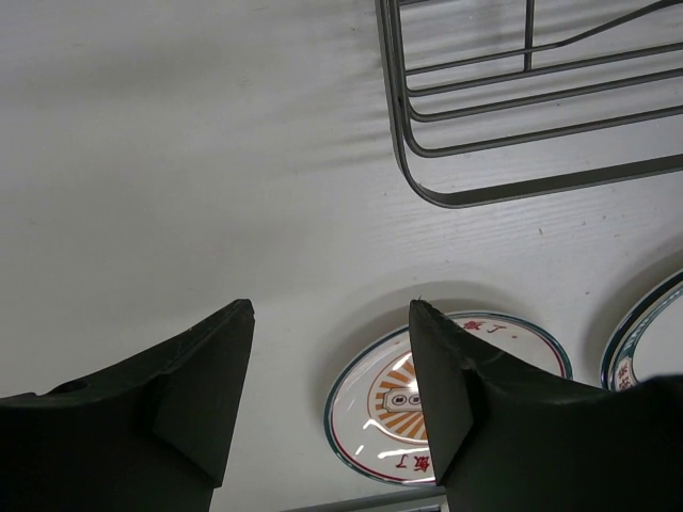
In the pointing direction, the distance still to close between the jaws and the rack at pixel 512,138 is 12.7 cm.
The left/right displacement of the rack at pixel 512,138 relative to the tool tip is 10.5 cm to the right.
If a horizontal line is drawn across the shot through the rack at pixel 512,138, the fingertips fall below it.
